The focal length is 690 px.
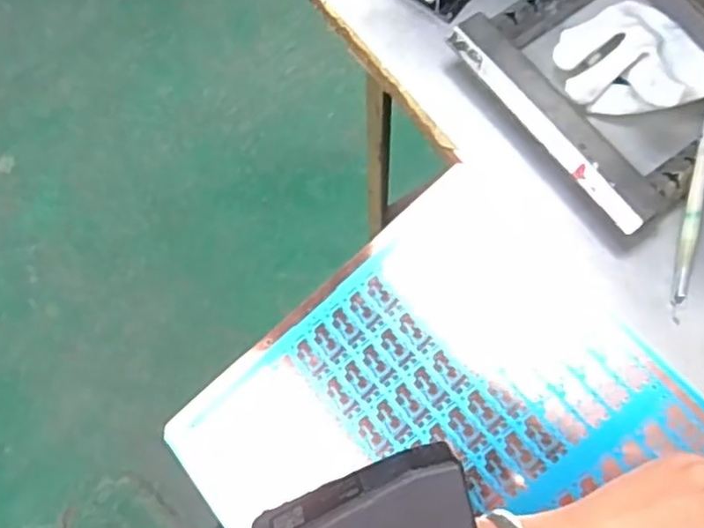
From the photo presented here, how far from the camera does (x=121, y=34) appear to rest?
1175mm

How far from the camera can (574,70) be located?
529 mm

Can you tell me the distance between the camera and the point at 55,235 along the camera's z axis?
1.057 metres

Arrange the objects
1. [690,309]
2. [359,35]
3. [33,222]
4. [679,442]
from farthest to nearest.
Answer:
[33,222]
[359,35]
[690,309]
[679,442]

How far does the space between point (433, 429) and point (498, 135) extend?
0.247 m

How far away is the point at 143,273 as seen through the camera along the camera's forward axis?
1.030 m

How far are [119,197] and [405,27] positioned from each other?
0.657 meters

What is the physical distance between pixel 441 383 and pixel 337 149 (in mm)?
748

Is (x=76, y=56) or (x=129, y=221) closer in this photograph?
(x=129, y=221)

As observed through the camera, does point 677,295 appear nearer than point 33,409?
Yes

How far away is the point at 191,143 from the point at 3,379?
0.450 meters

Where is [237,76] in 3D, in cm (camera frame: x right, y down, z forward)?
(-18.7, -30.4, 114.2)

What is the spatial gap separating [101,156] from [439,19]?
70.9 cm

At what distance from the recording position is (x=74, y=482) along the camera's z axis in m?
0.929

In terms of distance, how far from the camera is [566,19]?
1.817ft

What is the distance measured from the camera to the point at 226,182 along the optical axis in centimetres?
107.5

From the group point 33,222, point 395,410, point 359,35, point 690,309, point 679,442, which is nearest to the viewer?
point 679,442

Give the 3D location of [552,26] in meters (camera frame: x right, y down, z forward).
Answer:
(0.155, -0.183, 0.551)

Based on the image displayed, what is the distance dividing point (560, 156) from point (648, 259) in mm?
95

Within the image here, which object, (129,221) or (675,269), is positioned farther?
(129,221)

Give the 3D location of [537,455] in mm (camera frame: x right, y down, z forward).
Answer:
(98, 102, 367)

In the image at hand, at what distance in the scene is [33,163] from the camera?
1.103 metres

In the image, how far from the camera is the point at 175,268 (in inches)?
40.64
